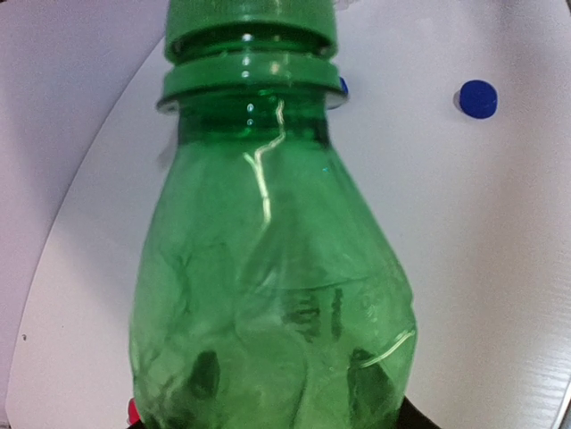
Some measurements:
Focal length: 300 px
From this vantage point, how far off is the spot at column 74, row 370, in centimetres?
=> 28.3 centimetres
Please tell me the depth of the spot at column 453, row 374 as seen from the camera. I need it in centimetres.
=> 13.6 centimetres
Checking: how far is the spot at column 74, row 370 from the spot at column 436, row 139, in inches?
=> 18.0 inches
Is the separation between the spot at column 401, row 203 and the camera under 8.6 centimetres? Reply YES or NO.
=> NO
